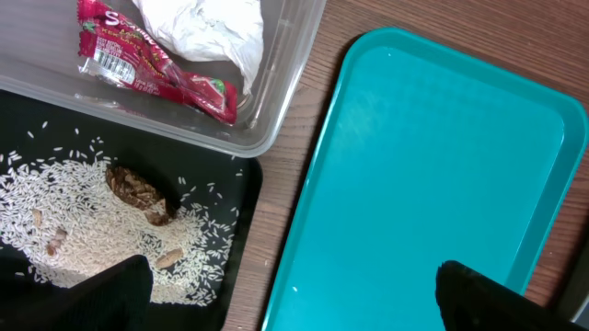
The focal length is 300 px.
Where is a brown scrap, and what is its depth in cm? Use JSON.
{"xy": [167, 260], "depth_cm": 29.5}
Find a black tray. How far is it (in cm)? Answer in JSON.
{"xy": [162, 157], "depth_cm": 27.9}
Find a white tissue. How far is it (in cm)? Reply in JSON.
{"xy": [209, 30], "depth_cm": 24.1}
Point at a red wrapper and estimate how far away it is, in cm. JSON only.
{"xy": [130, 61], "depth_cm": 24.2}
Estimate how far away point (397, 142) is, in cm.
31.6
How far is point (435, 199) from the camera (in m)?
0.335
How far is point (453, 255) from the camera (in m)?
0.351
